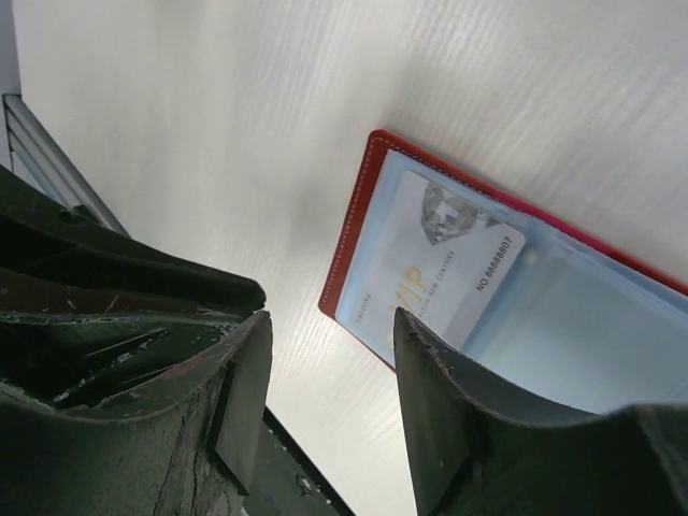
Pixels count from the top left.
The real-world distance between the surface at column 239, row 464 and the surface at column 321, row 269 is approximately 5.5 inches.
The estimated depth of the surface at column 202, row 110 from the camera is 10.2 inches.
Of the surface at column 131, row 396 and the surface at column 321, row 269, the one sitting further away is the surface at column 321, row 269.
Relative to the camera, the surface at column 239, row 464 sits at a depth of 3.9 inches.
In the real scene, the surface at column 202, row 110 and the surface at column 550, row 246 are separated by 8.5 inches, point to point.
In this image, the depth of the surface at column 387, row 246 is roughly 7.4 inches.
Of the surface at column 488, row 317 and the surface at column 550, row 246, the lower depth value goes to the surface at column 550, row 246.
